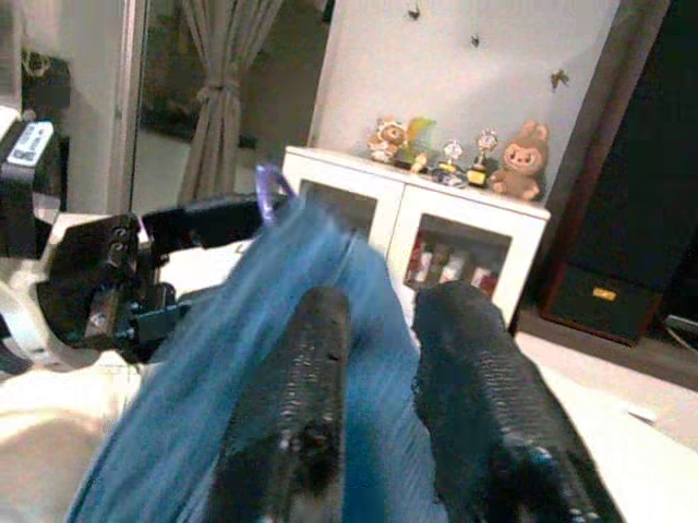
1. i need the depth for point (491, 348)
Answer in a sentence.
The distance from the camera to point (491, 348) is 7.1 centimeters.
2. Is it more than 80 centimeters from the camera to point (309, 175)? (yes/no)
yes
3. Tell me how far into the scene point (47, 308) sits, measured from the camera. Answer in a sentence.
Looking through the camera, point (47, 308) is about 19.1 centimeters away.
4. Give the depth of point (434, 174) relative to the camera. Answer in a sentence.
In camera coordinates, point (434, 174) has a depth of 118.4 centimeters.
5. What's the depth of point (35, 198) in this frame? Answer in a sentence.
Measured from the camera, point (35, 198) is 16.7 centimeters away.
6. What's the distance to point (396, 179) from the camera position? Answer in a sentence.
From the lens, point (396, 179) is about 115.0 centimeters away.
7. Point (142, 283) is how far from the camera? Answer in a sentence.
From where the picture was taken, point (142, 283) is about 22.0 centimeters away.
